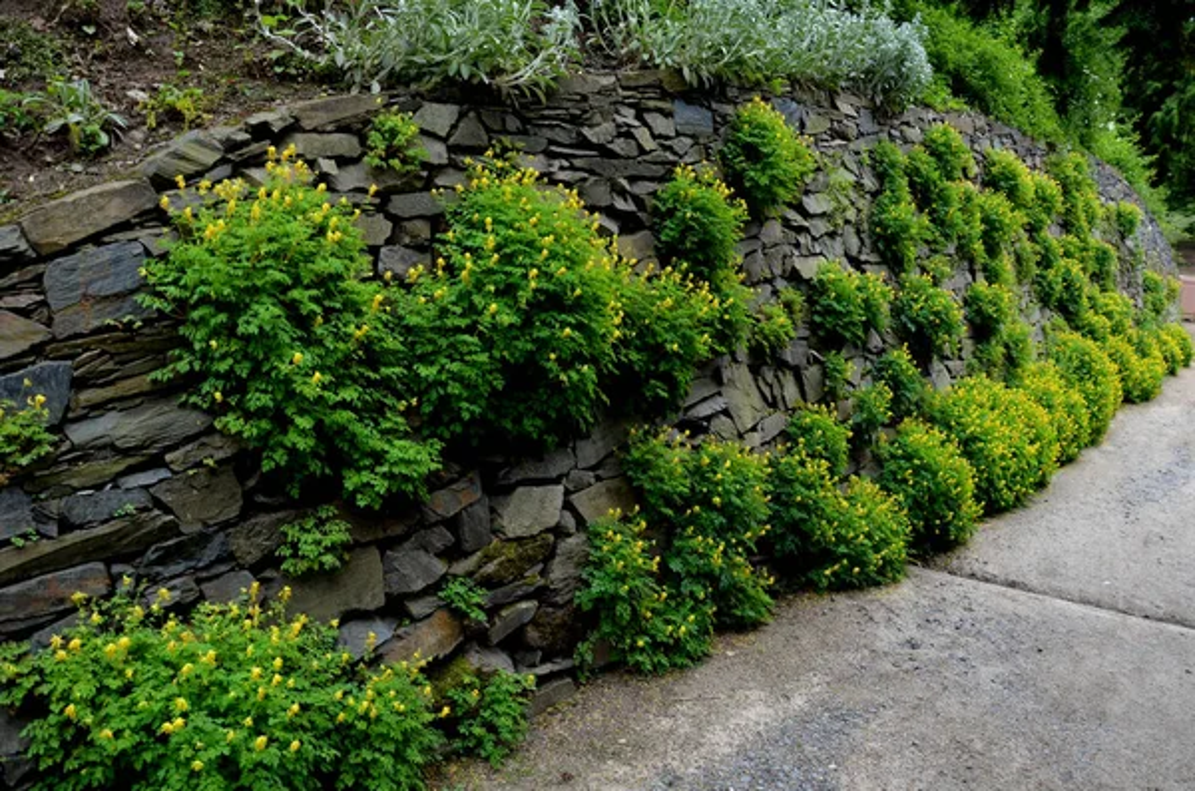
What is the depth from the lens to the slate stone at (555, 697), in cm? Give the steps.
Edge pixels: (529, 711), (576, 684)
True size across the line of sight ≈ 25.5 cm
Size in pixels = √((576 − 529)² + (711 − 684)²) = 54 px
Focal length ≈ 850 px
Distance from the camera = focal length × true size / size in pixels = 850 × 25.5 / 54 = 401.4 cm
